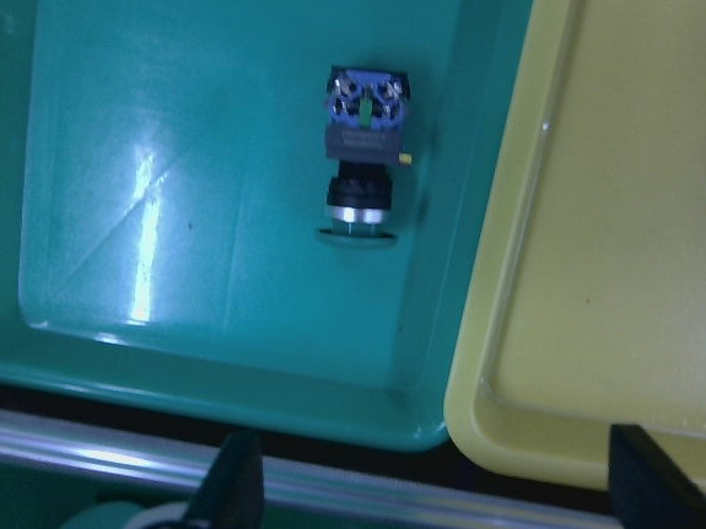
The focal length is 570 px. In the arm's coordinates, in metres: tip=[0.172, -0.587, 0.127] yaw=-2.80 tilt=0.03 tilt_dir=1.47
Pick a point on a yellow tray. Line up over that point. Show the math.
Yellow tray: pixel (623, 305)
Going straight down, the gripper lands at: (416, 314)
Offset right in the picture ~ 0.103 m
Offset up in the picture ~ 0.004 m
Picture right, in the arm's axes = (cos(yaw), sin(yaw)) = (cos(-2.80), sin(-2.80)) = (-0.942, -0.335)
Picture up, in the arm's axes = (-sin(yaw), cos(yaw)) = (0.335, -0.942)
Move = offset right * picture right + offset up * picture up = 0.103 * (-0.942, -0.335) + 0.004 * (0.335, -0.942) = (-0.096, -0.038) m
Target = tip + move = (0.172, -0.587) + (-0.096, -0.038) = (0.076, -0.625) m
Distance to move = sqrt((-0.096)**2 + (-0.038)**2) = 0.103 m
Lined up to begin with (within 0.02 m)? 0.103 >= 0.02, so no
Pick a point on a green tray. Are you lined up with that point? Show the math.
Green tray: pixel (183, 290)
Going straight down, the gripper lands at: (416, 314)
Offset right in the picture ~ -0.116 m
Offset up in the picture ~ 0.015 m
Picture right, in the arm's axes = (cos(yaw), sin(yaw)) = (cos(-2.80), sin(-2.80)) = (-0.942, -0.335)
Picture up, in the arm's axes = (-sin(yaw), cos(yaw)) = (0.335, -0.942)
Move = offset right * picture right + offset up * picture up = -0.116 * (-0.942, -0.335) + 0.015 * (0.335, -0.942) = (0.114, 0.025) m
Target = tip + move = (0.172, -0.587) + (0.114, 0.025) = (0.286, -0.562) m
Distance to move = sqrt(0.114**2 + 0.025**2) = 0.117 m
Lined up (within 0.02 m)? 0.117 >= 0.02, so no
